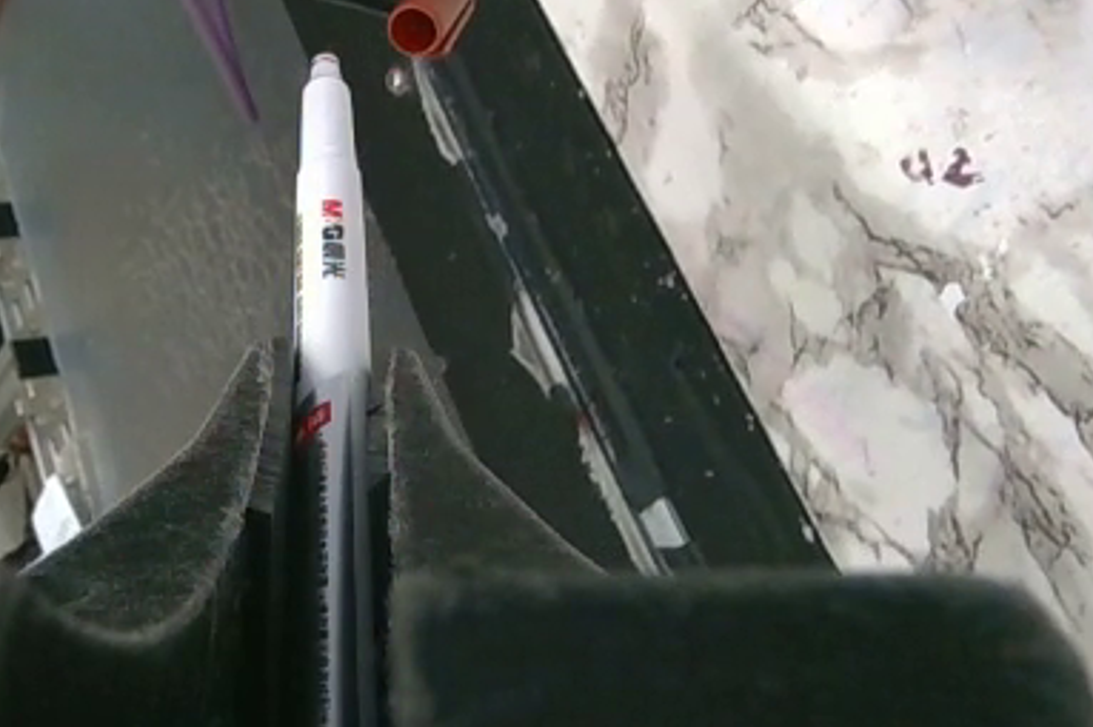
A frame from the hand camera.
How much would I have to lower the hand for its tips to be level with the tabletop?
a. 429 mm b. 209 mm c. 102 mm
b.
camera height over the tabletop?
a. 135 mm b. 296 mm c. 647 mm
b.
